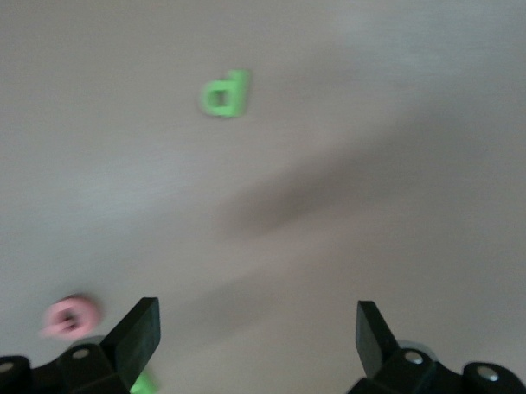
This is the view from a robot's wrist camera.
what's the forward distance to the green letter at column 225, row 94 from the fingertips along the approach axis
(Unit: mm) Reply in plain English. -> In the gripper's forward direction, the gap from the tips to the green letter at column 225, row 94 measures 88 millimetres.
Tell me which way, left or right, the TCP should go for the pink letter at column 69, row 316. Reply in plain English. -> For alignment with the pink letter at column 69, row 316, the direction of travel is left.
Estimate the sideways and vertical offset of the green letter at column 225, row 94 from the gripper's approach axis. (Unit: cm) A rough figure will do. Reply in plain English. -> The alignment correction needed for the green letter at column 225, row 94 in the tool frame is 3 centimetres left and 12 centimetres up.
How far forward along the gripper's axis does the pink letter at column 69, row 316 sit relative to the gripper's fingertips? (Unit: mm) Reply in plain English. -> For the fingertips to be even with the pink letter at column 69, row 316, the arm must advance 96 millimetres.
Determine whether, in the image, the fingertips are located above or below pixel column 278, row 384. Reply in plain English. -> The fingertips appear above pixel column 278, row 384 in the image.
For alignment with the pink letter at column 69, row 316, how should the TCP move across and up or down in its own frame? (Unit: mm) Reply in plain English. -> In the tool frame, pointing the fingers straight at the pink letter at column 69, row 316 calls for a shift of 157 millimetres left and 47 millimetres down.
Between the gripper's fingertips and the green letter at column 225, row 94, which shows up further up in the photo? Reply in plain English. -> The green letter at column 225, row 94 is further up in the photo.
